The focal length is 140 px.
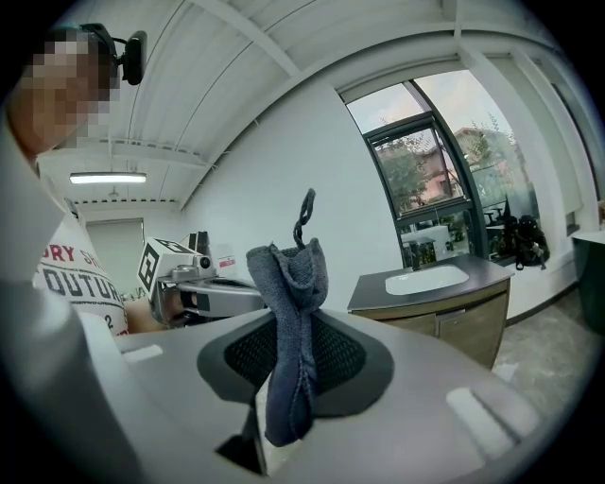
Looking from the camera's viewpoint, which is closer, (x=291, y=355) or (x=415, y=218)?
(x=291, y=355)

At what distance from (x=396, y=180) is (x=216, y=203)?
100.02 inches

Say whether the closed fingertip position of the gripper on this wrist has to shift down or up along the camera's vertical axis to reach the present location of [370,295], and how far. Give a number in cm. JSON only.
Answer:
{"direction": "down", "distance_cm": 24.7}

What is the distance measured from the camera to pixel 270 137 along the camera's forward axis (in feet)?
4.724

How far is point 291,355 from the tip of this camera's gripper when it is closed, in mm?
39

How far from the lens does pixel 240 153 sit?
173.6 centimetres

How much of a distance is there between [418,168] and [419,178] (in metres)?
0.093

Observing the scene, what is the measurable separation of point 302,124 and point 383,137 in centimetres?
80.6

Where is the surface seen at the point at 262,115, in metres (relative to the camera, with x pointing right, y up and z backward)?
(-0.484, 1.602, -1.480)

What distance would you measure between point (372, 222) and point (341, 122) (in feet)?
3.034

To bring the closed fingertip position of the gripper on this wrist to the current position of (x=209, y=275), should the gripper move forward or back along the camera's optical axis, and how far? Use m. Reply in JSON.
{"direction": "forward", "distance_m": 0.084}

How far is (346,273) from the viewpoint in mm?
1154

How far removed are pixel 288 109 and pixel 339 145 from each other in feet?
2.744

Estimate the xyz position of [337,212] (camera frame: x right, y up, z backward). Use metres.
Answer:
(0.318, 0.220, -1.145)

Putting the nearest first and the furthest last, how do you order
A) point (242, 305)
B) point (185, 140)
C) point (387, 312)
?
point (242, 305) → point (387, 312) → point (185, 140)

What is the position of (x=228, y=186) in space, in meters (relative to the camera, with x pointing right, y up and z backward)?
(-1.067, 0.780, -1.934)

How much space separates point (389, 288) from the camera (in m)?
0.674

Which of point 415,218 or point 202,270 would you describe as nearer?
point 202,270

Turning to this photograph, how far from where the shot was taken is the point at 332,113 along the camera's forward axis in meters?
1.052

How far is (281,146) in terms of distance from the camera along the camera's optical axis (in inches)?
54.18

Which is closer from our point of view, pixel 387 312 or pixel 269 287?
pixel 269 287

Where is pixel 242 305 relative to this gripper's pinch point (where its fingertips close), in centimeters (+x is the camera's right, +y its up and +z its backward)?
(-5.7, -2.2, -3.8)

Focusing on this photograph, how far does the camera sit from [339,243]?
1.160m

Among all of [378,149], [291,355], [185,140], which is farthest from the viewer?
[185,140]

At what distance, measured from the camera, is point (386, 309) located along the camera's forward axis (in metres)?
0.524

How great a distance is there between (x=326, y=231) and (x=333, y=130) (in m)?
0.911

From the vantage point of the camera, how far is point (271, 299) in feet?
0.307
